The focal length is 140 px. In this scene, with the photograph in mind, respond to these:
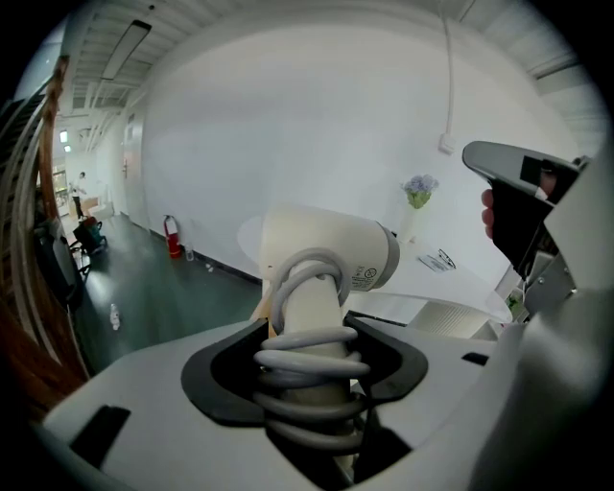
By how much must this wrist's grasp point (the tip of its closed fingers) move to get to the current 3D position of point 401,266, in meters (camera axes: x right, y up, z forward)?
(0.300, -0.008, 0.308)

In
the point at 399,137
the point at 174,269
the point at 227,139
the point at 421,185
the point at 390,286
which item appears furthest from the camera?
the point at 174,269

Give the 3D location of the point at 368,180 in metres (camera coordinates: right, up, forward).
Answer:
(0.333, 0.353, 0.694)

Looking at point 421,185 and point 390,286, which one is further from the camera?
point 421,185

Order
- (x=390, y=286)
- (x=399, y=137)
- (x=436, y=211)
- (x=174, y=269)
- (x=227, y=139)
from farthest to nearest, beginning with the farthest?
(x=174, y=269) → (x=227, y=139) → (x=436, y=211) → (x=399, y=137) → (x=390, y=286)

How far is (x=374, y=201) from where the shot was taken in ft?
2.384

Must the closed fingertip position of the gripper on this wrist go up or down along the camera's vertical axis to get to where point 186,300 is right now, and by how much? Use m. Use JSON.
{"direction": "down", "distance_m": 0.362}

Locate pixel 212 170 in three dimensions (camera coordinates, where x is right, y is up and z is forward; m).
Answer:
(-0.697, 0.577, 0.899)

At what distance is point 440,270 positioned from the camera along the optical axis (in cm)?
43.1

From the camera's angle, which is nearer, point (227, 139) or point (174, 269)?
point (227, 139)

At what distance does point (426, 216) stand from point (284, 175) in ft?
2.776

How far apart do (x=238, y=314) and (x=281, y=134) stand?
1.199 meters

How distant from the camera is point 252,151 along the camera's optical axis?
78.1 centimetres

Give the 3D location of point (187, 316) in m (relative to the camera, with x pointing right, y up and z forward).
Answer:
(-0.838, -0.494, 0.800)

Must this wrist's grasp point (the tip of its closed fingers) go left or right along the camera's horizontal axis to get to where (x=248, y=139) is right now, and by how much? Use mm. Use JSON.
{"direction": "left", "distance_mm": 366}

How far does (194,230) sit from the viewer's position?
118.2 centimetres

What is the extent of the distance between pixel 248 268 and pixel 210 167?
862mm

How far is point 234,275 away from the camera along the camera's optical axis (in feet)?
4.017

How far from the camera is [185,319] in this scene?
2.552 feet

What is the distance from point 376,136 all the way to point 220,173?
40.38 inches

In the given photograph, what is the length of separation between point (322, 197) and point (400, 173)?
44.2 centimetres

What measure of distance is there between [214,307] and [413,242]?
1.365m

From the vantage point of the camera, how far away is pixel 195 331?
2.417ft

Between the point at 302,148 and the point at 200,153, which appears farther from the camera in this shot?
the point at 200,153

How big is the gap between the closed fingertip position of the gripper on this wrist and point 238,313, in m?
1.050

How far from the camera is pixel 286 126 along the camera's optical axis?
2.224 feet

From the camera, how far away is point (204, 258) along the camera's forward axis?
127.2 centimetres
